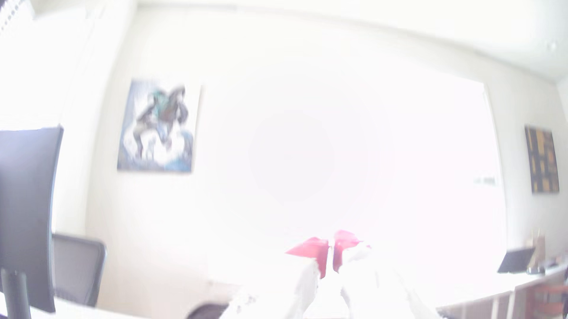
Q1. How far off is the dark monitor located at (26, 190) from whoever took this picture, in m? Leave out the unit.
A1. 0.38

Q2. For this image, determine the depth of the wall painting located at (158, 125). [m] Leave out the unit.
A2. 1.40

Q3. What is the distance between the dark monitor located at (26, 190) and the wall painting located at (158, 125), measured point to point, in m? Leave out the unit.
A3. 1.05

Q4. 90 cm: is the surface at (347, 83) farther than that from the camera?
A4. yep

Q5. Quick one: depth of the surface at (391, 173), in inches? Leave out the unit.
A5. 62

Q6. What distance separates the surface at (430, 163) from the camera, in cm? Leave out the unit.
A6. 163

